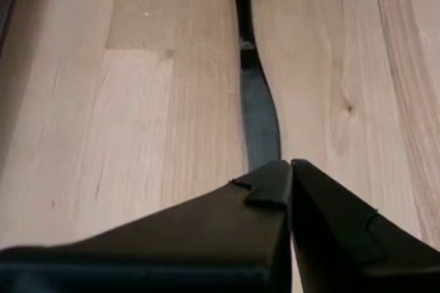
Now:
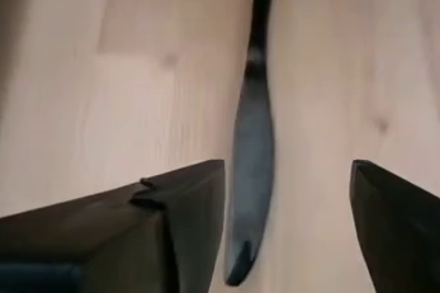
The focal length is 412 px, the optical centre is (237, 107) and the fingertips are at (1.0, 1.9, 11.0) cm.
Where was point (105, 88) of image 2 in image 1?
[112, 76]
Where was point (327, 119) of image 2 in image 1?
[304, 101]
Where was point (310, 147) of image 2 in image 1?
[290, 123]
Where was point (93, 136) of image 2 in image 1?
[101, 115]
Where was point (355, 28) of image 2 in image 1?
[326, 28]
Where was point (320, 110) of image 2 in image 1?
[298, 93]
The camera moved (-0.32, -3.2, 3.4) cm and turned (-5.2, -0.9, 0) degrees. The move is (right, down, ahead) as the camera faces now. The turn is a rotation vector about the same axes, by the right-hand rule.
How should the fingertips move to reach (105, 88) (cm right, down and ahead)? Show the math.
Same point in image 1: (112, 76)
Lens distortion: small
With the camera's turn undone = (112, 76) rotated by (5.2, 0.9, 0) degrees = (118, 38)
Disparity in y = 38 − 88 = -50 px
Pixels from centre = 38 − 107 = -69 px
Depth = (focal length × move down − pixels from centre × move ahead) / disparity = (412 × (-3.2) − (-69) × 3.4) / (-50) = (-1318.4 − (-234.6)) / (-50) = -1083.8 / (-50) = 21.7 cm
Right of the camera = (x − centre x) × depth / focal length = (105 − 237) × 21.7 / 412 = -7.0 cm
Down from the camera = (y − centre y) × depth / focal length = (88 − 107) × 21.7 / 412 = -1.0 cm
Offset = (right, down, depth) − fingertips = (-7.0, -1.0, 21.7) − (1.0, 1.9, 11.0) = (-8.0, -2.9, 10.7) cm
Would the fingertips close on that exact spot? no
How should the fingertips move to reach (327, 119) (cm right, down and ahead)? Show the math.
Same point in image 1: (304, 101)
Lens distortion: small
With the camera's turn undone = (304, 101) rotated by (5.2, 0.9, 0) degrees = (311, 63)
Disparity in y = 63 − 119 = -56 px
Pixels from centre = 63 − 107 = -44 px
Depth = (focal length × move down − pixels from centre × move ahead) / disparity = (412 × (-3.2) − (-44) × 3.4) / (-56) = (-1318.4 − (-149.6)) / (-56) = -1168.8 / (-56) = 20.9 cm
Right of the camera = (x − centre x) × depth / focal length = (327 − 237) × 20.9 / 412 = 4.6 cm
Down from the camera = (y − centre y) × depth / focal length = (119 − 107) × 20.9 / 412 = 0.6 cm
Offset = (right, down, depth) − fingertips = (4.6, 0.6, 20.9) − (1.0, 1.9, 11.0) = (3.6, -1.3, 9.9) cm
Would the fingertips close on that exact spot? no
